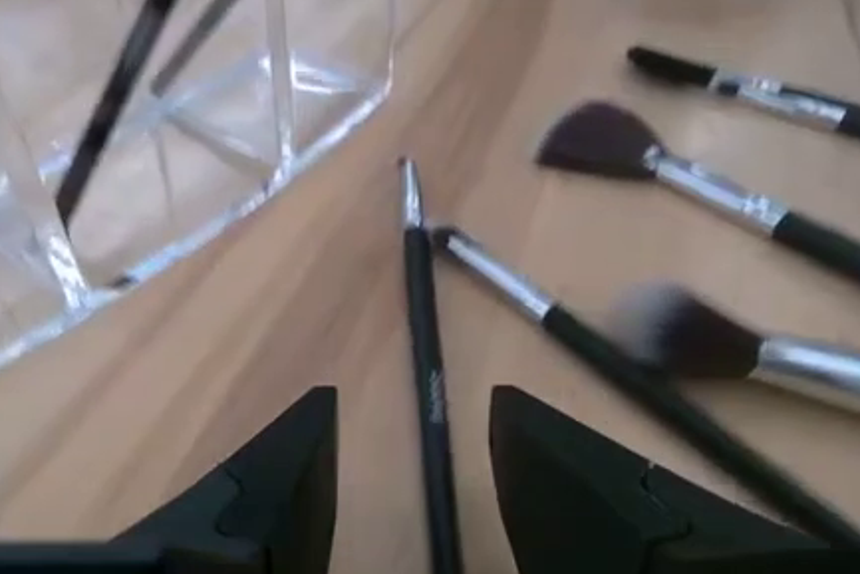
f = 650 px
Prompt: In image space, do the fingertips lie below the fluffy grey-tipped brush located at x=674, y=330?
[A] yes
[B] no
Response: [A]

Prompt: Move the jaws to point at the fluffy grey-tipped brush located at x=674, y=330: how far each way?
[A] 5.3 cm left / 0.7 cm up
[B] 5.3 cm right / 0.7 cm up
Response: [B]

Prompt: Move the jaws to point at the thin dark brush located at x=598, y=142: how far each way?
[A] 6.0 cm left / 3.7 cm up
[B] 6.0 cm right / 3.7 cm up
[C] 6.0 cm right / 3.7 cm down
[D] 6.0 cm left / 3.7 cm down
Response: [B]

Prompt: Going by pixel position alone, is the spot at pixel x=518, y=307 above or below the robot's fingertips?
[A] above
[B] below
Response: [A]

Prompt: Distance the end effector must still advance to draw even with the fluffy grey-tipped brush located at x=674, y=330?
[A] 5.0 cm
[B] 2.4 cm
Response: [B]

